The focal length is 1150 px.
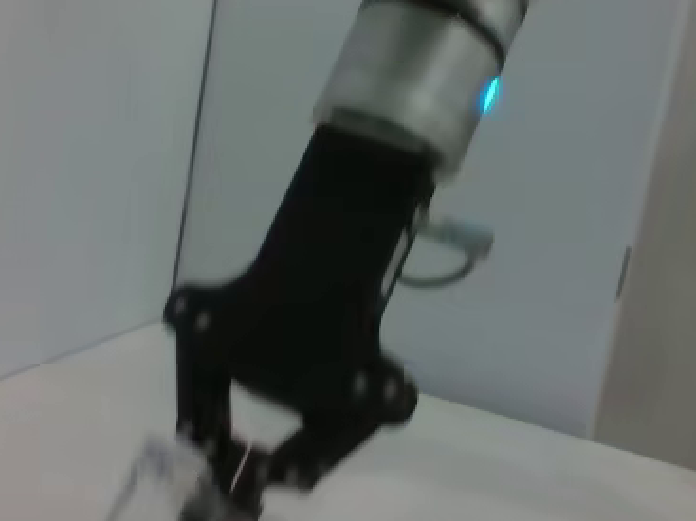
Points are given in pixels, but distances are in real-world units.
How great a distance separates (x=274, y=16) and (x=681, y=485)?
51.5 cm

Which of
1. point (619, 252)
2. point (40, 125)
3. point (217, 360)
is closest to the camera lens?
point (217, 360)

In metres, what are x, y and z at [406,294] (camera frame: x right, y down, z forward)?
(0.051, 0.030, 1.009)

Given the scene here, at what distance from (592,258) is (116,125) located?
0.408m

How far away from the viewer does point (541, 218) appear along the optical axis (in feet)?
3.210

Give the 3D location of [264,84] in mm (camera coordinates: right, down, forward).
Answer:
(-75, -158, 1026)

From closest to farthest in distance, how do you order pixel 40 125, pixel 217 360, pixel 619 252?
pixel 217 360 → pixel 40 125 → pixel 619 252

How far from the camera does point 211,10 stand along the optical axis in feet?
3.359

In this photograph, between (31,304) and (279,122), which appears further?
(279,122)

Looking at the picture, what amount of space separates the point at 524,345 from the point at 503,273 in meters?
0.064

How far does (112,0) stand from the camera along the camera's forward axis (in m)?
0.869

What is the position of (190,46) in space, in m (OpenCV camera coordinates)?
(-0.137, -0.187, 1.000)

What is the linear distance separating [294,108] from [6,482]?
0.452m

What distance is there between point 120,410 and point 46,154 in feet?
0.633

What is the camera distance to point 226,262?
1058 mm

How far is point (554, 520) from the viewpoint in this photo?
2.551 ft

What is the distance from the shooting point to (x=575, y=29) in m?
0.952

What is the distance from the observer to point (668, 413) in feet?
6.252

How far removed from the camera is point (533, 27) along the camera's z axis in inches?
37.75

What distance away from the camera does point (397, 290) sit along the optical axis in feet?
3.323

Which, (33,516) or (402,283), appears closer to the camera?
(33,516)

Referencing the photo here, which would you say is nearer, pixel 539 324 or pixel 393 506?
pixel 393 506

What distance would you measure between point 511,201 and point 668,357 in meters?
1.006
